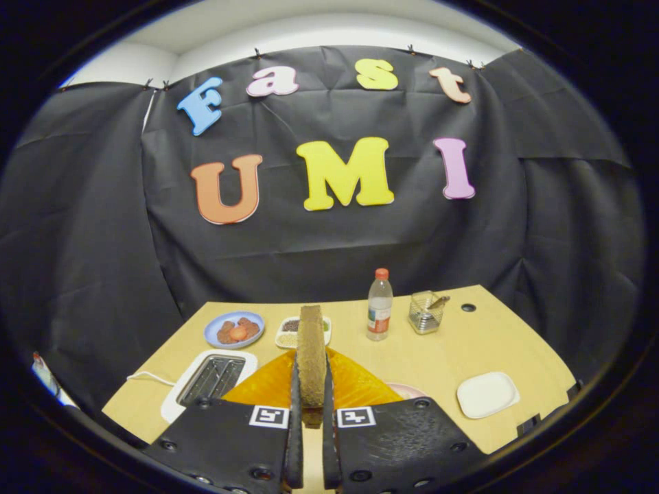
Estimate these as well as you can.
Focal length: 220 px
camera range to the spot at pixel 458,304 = 681 mm
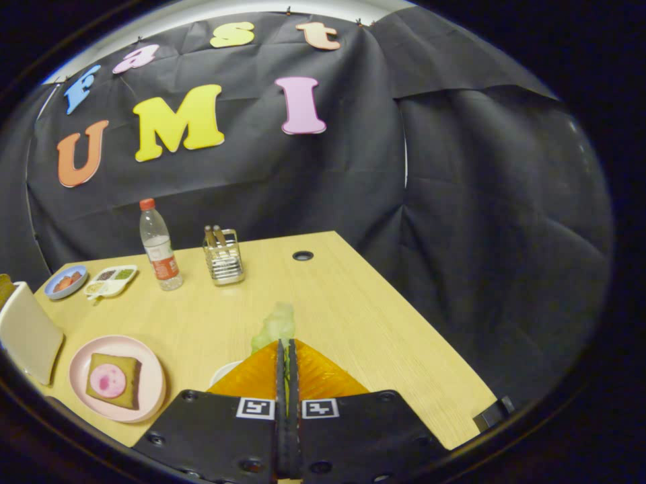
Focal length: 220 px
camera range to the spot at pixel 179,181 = 626 mm
